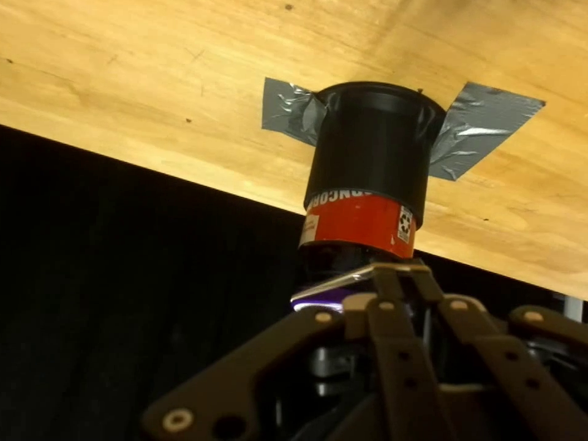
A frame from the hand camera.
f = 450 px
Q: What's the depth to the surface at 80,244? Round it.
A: Its depth is about 65 cm.
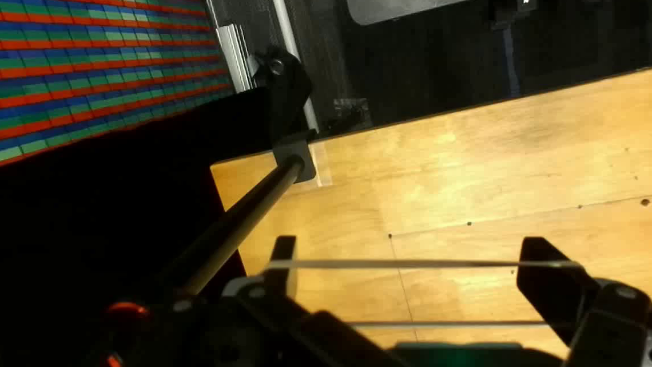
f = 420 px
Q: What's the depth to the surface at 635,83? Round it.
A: Its depth is about 45 cm.
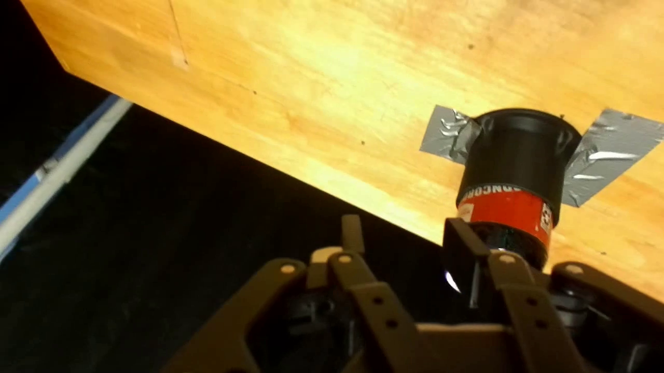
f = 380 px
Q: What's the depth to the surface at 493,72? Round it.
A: Its depth is about 29 cm.
